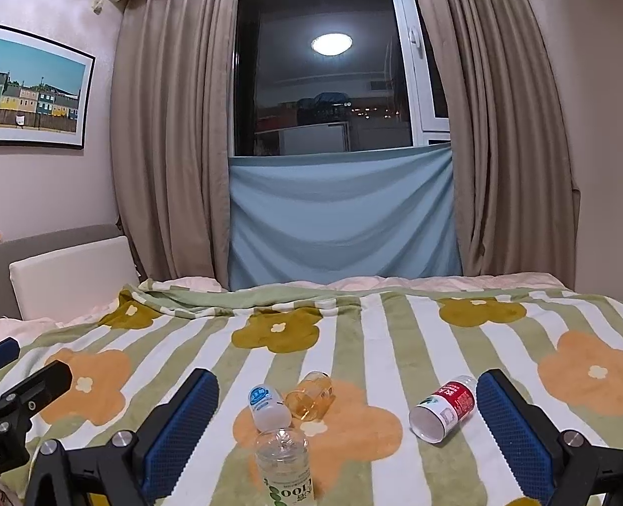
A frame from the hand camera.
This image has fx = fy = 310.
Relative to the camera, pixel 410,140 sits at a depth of 4.7 feet.
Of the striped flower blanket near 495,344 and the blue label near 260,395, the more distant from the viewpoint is the striped flower blanket.
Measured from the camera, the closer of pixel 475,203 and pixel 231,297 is pixel 231,297.
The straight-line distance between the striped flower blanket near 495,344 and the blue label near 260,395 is 1.7 feet.
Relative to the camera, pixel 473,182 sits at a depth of 4.0 feet.
